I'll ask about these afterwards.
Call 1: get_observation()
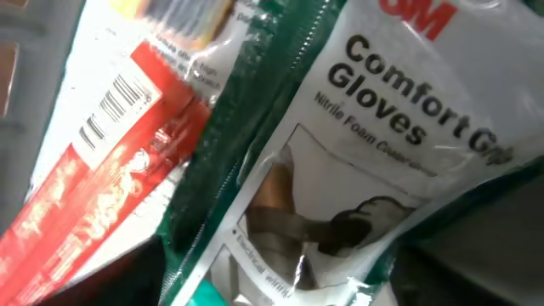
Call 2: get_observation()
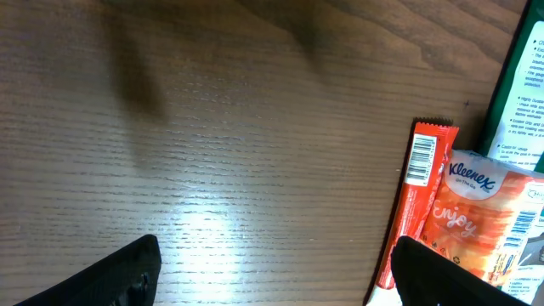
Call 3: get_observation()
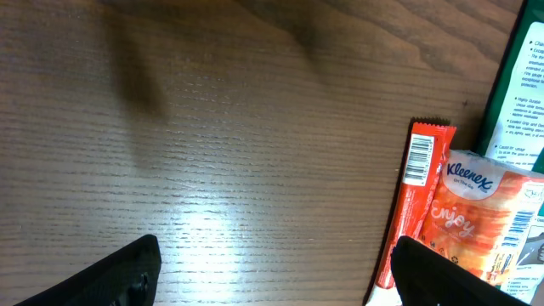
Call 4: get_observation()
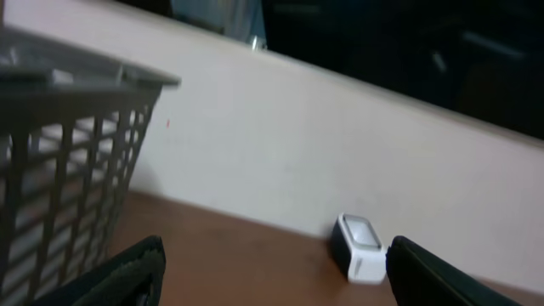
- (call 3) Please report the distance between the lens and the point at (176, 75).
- 132mm.
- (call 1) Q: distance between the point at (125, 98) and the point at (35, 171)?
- 57mm.
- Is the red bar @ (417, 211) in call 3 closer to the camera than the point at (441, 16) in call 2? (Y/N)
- N.
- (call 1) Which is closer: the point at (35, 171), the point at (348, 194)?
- The point at (348, 194).
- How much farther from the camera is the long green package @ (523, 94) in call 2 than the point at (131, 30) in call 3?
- 63mm.
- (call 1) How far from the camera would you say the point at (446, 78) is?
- 70mm.
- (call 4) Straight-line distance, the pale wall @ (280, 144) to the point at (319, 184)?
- 130mm.
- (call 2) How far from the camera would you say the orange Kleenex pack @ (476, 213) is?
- 171mm.
